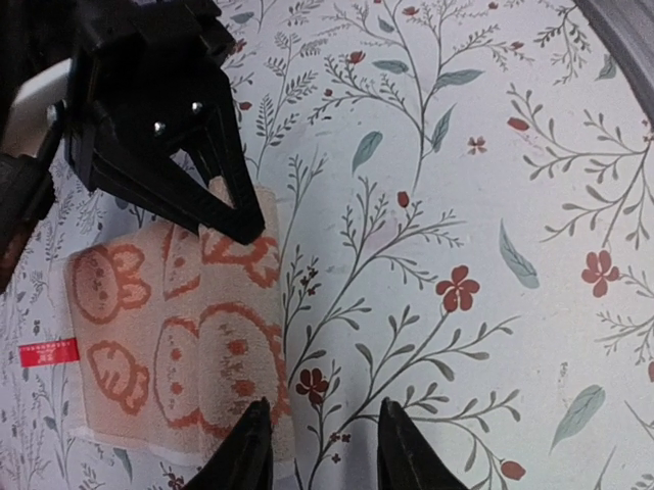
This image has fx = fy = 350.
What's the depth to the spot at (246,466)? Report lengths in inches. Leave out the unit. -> 2.5
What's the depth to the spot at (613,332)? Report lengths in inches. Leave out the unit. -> 4.0
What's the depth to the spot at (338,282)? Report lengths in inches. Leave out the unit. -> 6.0
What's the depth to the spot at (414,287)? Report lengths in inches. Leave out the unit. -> 5.5
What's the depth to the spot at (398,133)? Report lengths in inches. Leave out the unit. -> 6.6
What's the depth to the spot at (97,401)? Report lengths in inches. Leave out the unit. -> 6.6
